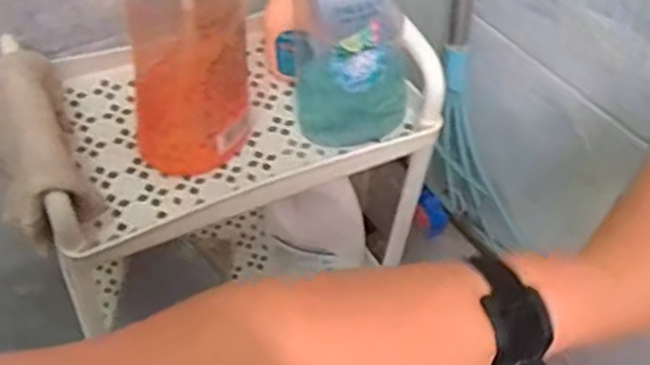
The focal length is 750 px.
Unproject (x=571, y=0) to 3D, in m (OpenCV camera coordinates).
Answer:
(0.198, -0.148, 0.613)

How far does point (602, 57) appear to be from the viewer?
61.1cm

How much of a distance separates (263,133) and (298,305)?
0.29m

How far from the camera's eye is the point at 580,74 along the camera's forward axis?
0.64 m

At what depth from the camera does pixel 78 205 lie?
0.49 meters

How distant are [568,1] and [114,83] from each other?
0.39 m

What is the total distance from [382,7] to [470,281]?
0.707 feet

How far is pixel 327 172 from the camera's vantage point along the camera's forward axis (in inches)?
23.00

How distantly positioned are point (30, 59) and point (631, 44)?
45.0cm

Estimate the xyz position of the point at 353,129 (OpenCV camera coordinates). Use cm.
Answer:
(2.3, -4.5, 62.9)

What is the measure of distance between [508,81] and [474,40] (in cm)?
5.3

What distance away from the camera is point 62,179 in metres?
0.47

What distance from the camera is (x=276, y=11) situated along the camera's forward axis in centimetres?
63.2

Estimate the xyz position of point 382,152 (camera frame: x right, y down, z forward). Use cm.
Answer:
(4.5, -2.4, 60.0)

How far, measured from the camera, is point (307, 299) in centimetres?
36.8

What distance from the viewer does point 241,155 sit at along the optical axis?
612mm

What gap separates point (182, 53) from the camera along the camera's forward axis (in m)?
0.59
